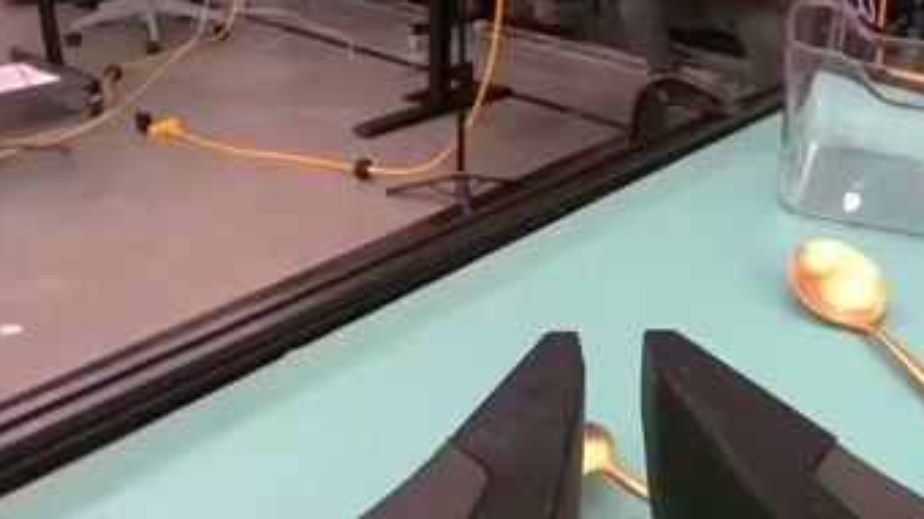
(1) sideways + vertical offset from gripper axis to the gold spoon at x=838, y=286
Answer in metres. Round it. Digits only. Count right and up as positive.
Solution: (0.15, -0.13)
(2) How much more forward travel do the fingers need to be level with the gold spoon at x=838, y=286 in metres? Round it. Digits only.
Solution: 0.31
